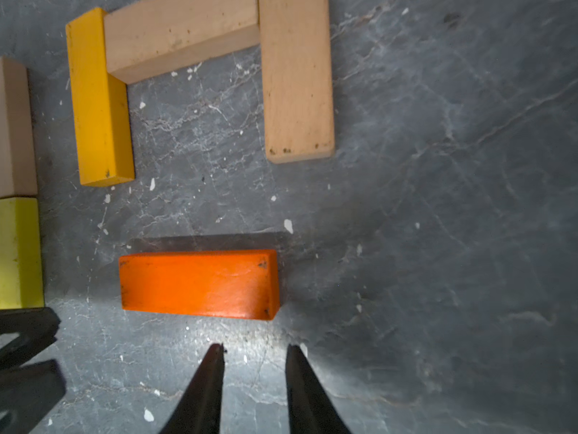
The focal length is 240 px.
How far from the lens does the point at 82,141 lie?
12.9 centimetres

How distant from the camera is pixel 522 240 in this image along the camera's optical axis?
4.14 inches

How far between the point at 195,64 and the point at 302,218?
10.0cm

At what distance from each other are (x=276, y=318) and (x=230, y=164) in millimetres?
79

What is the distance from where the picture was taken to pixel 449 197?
0.358ft

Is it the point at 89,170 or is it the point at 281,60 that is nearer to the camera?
the point at 281,60

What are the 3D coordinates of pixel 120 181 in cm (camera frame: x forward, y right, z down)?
(14.0, -10.6, -2.1)

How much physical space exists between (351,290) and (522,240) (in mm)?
66

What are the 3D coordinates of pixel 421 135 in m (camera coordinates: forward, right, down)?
(0.111, 0.054, -0.032)

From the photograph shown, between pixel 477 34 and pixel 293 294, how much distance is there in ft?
0.414

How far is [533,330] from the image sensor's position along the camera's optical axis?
0.106 m

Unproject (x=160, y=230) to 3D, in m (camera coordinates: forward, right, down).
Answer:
(0.138, -0.078, 0.007)

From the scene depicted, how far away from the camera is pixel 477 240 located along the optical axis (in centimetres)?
10.8

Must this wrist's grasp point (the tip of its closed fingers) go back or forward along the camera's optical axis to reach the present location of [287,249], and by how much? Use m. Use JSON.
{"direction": "forward", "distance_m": 0.029}

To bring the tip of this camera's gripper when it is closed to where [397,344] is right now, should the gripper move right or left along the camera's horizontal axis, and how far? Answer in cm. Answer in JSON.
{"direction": "right", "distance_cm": 5.9}

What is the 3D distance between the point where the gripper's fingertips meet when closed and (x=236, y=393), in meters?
0.056

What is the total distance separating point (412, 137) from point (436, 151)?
1.1 centimetres

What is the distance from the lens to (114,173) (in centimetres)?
12.5

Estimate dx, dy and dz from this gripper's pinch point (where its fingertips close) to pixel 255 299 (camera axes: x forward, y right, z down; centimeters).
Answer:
(1.2, -0.3, -1.7)

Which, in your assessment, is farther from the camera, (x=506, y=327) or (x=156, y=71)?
(x=156, y=71)

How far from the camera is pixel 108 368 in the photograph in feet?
0.489

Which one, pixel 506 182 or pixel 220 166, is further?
pixel 220 166

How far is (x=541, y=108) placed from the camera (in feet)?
0.338

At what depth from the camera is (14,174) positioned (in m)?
0.145

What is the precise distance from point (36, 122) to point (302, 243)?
0.212m
